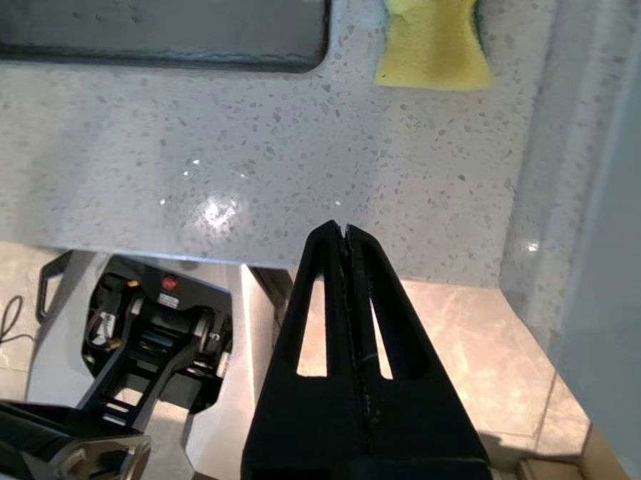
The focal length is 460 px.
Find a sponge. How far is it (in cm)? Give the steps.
Position in the image: (431, 46)
Edges: (385, 45), (480, 45)
Size in pixels = 480 - 385 = 95 px
Physical size ≈ 4.2 cm
Distance from the camera = focal length · physical size / size in pixels = 460 · 4.2 / 95 = 20.3 cm
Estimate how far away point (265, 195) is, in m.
0.249
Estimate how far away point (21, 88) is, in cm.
25.1
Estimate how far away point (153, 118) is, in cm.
24.7
